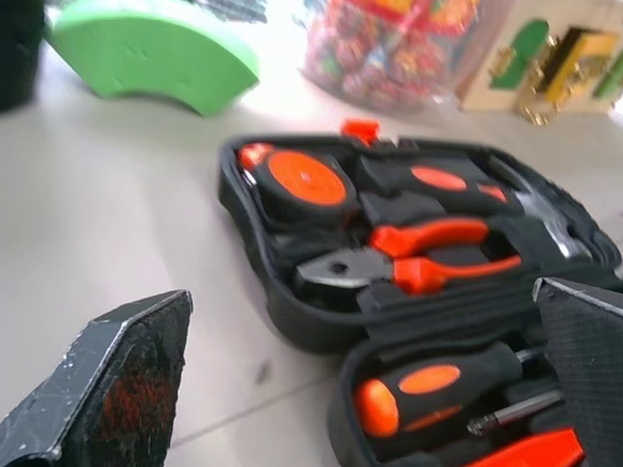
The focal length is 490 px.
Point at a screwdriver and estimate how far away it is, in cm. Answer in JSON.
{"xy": [422, 393], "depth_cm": 19.4}
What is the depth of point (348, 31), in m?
0.41
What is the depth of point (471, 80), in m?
0.49
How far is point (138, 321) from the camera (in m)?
0.08
